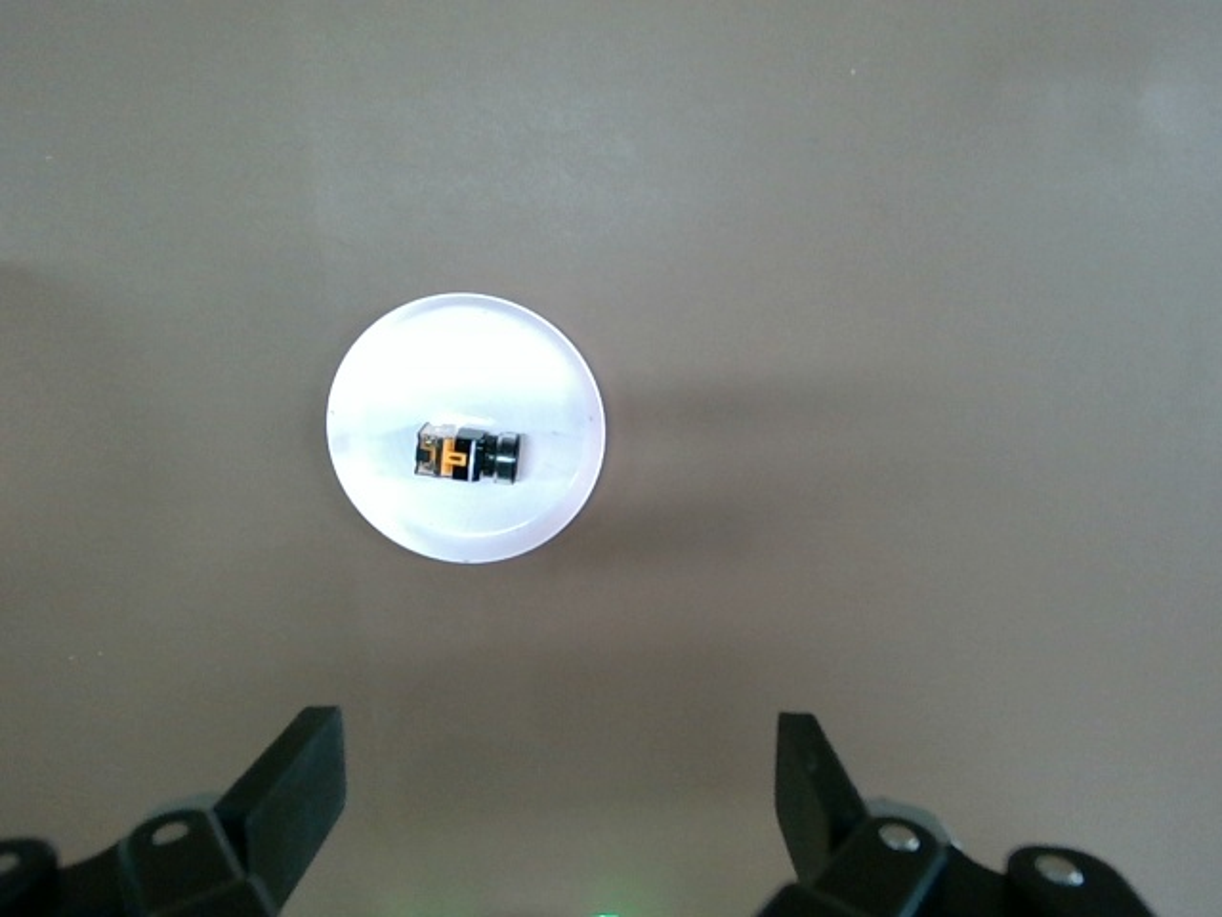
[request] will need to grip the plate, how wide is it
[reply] about 18.5 centimeters
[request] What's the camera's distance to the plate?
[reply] about 49.8 centimeters
